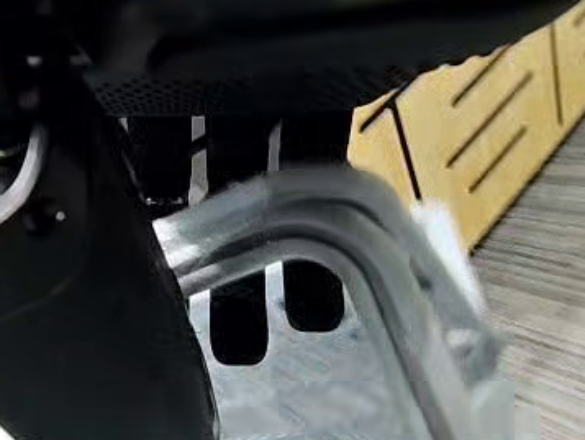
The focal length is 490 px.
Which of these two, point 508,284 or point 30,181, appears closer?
point 30,181

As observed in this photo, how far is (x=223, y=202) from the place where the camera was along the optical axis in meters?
0.090

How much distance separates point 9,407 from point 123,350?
18 mm

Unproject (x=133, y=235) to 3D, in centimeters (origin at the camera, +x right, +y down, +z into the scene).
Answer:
(-2.1, 0.2, 6.4)

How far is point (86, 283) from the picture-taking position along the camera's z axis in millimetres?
58

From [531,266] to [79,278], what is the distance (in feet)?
3.722

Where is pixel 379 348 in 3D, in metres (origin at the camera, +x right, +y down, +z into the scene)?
(0.016, 0.024, 0.093)

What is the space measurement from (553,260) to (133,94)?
1129 millimetres

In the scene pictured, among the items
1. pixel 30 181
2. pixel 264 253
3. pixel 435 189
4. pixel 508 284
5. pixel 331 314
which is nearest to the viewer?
pixel 30 181

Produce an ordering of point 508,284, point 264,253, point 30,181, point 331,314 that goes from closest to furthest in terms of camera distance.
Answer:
point 30,181
point 264,253
point 331,314
point 508,284

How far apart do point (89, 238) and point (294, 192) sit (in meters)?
0.040

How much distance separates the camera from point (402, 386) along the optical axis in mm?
93

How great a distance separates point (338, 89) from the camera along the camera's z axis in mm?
75

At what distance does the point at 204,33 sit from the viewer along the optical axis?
59 millimetres

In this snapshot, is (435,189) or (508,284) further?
(508,284)

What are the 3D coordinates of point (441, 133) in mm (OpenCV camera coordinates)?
(237, -138, 893)

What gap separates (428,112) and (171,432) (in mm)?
839

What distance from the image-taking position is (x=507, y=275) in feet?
3.563

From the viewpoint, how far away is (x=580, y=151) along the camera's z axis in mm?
1303

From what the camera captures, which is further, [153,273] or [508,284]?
[508,284]

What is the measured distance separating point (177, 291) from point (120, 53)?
36 mm

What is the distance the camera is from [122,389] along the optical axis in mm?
69

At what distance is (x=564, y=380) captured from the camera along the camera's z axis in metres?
0.860
